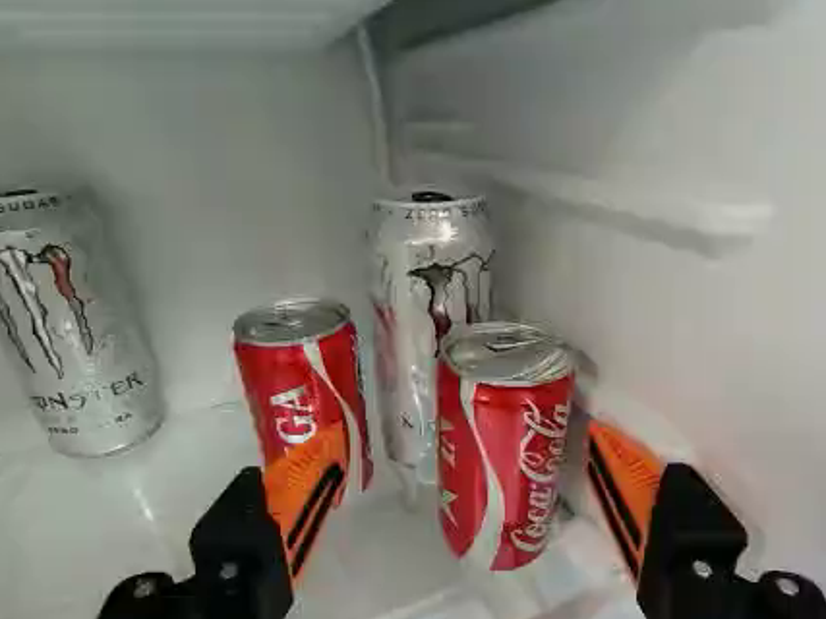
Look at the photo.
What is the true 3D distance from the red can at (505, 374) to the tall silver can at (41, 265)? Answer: 9.5 inches.
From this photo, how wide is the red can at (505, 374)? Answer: 2.1 inches.
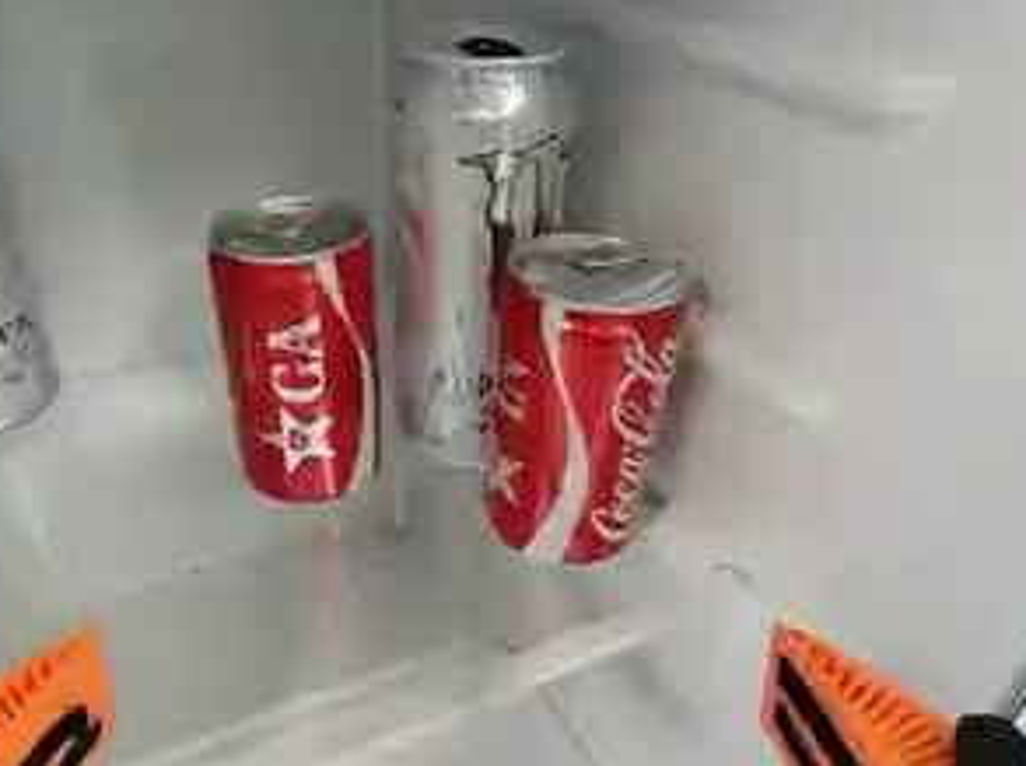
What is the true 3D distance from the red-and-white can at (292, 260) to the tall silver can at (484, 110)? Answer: 3.0 inches.
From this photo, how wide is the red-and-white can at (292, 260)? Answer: 2.1 inches.
